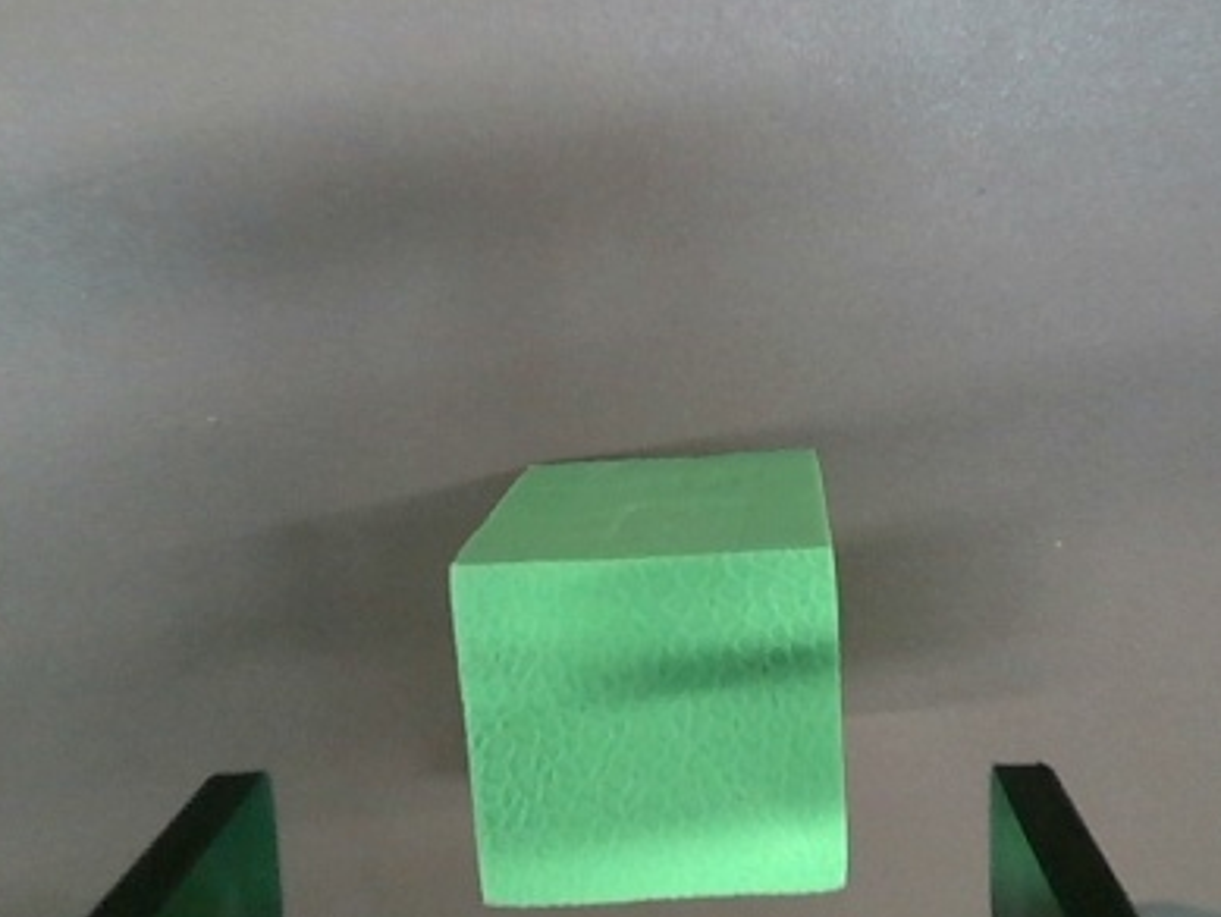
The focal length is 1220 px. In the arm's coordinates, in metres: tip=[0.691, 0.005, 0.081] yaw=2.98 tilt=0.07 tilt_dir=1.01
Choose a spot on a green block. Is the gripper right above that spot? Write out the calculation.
Green block: pixel (641, 604)
Going straight down, the gripper lands at: (652, 676)
Gap right in the image ≈ -0.001 m
Gap up in the image ≈ 0.012 m
Image right, in the arm's axes = (cos(yaw), sin(yaw)) = (cos(2.98), sin(2.98)) = (-0.987, 0.161)
Image up, in the arm's axes = (-sin(yaw), cos(yaw)) = (-0.161, -0.987)
Move = gap right * image right + gap up * image up = -0.001 * (-0.987, 0.161) + 0.012 * (-0.161, -0.987) = (-0.001, -0.012) m
New position = tip + move = (0.691, 0.005) + (-0.001, -0.012) = (0.690, -0.007) m
Distance to move = sqrt((-0.001)^2 + (-0.012)^2) = 0.012 m
Lined up (within 0.02 m)? 0.012 < 0.02, so yes
